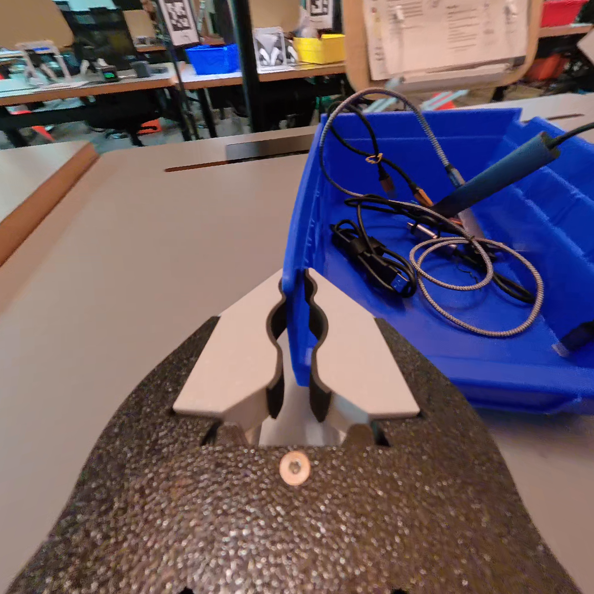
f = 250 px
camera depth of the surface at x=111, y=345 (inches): 8
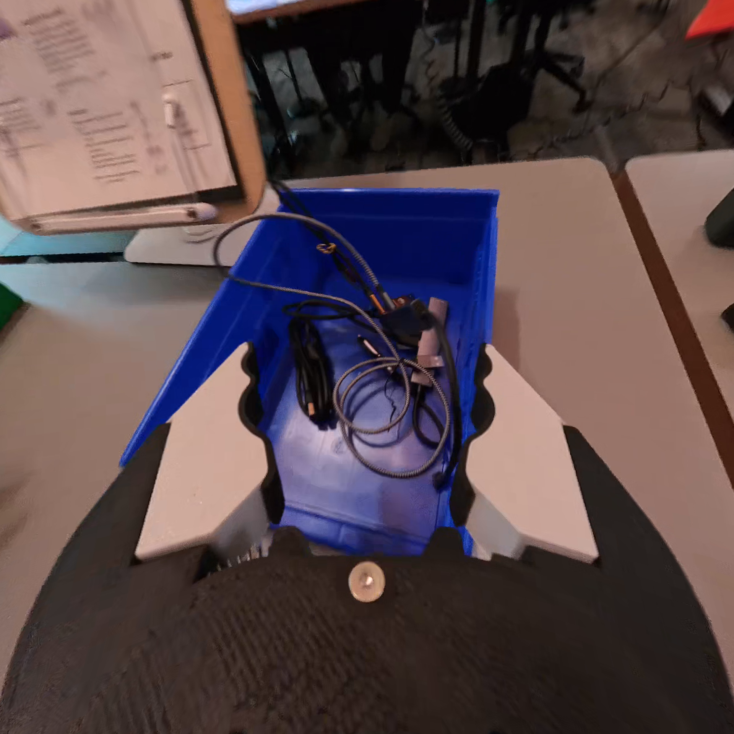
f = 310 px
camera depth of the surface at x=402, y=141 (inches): 71
